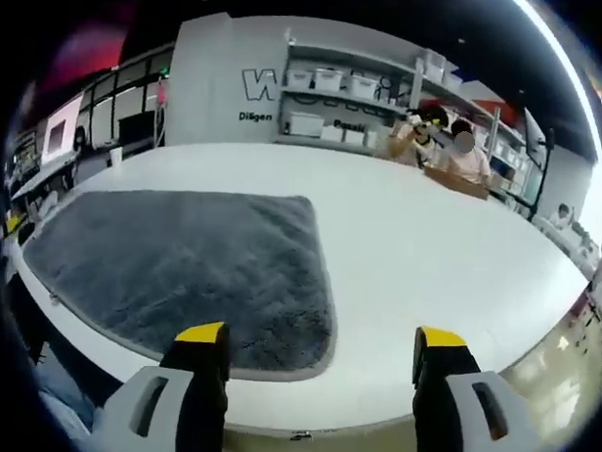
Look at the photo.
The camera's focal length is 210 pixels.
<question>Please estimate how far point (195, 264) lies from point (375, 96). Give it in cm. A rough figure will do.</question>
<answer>307 centimeters</answer>
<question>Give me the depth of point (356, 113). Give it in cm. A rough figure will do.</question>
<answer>249 centimeters</answer>
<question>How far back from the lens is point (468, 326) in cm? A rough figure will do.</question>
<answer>15 centimeters</answer>
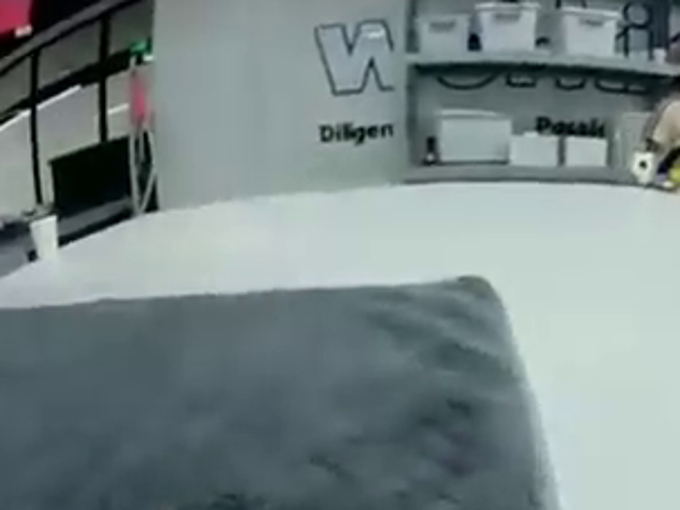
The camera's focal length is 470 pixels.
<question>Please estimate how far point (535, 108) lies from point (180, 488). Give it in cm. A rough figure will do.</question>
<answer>286 centimeters</answer>
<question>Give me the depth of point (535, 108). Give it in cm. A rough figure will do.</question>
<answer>258 centimeters</answer>
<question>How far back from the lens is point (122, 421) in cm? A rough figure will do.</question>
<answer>24 centimeters</answer>
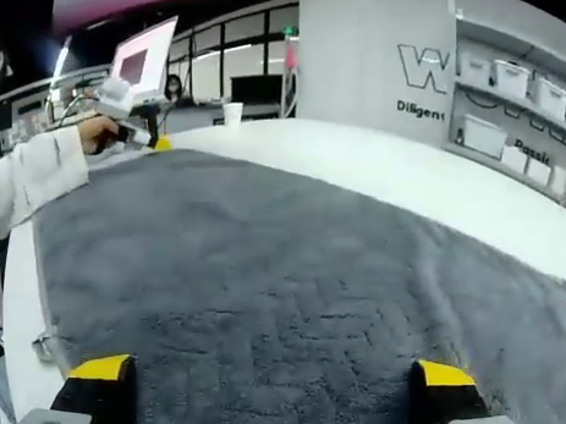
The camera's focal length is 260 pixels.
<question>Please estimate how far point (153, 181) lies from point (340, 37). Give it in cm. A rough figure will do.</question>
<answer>294 centimeters</answer>
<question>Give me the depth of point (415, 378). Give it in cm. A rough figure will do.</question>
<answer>9 centimeters</answer>
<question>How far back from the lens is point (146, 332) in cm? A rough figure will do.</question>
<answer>11 centimeters</answer>
